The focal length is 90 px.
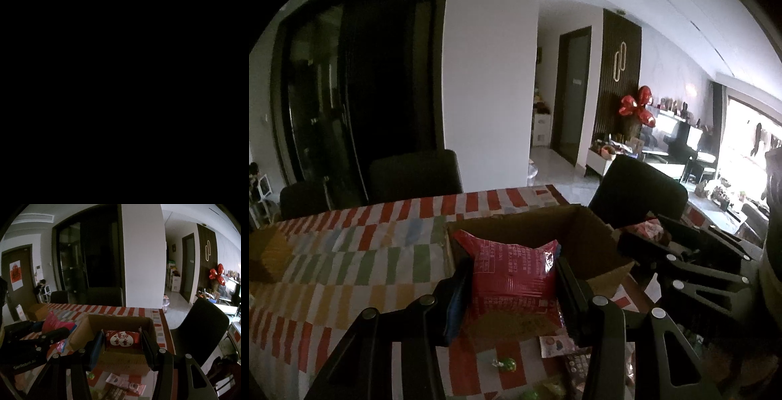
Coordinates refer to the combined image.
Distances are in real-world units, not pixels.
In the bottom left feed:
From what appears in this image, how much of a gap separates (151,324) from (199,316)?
0.510 metres

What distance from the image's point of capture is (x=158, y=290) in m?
1.323

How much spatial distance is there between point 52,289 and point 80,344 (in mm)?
2207

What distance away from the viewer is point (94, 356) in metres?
0.073

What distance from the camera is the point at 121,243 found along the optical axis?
1.089 metres

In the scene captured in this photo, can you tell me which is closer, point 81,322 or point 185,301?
point 81,322

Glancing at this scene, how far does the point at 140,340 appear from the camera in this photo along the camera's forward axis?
104 mm

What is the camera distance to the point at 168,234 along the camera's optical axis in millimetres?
2570

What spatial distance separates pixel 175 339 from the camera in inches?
24.39

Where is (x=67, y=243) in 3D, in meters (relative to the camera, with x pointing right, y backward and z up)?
(-1.093, -1.286, 1.296)

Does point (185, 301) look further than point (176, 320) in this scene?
Yes

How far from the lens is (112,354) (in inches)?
7.41

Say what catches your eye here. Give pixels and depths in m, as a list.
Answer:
- white round label [122, 338]: 0.104 m

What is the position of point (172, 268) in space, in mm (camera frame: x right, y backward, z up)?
(1985, -3052, 1538)

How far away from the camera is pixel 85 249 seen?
134.6 centimetres

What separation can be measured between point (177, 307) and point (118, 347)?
8.141 ft

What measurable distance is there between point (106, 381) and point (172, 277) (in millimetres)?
3639

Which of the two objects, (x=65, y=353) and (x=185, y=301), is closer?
(x=65, y=353)
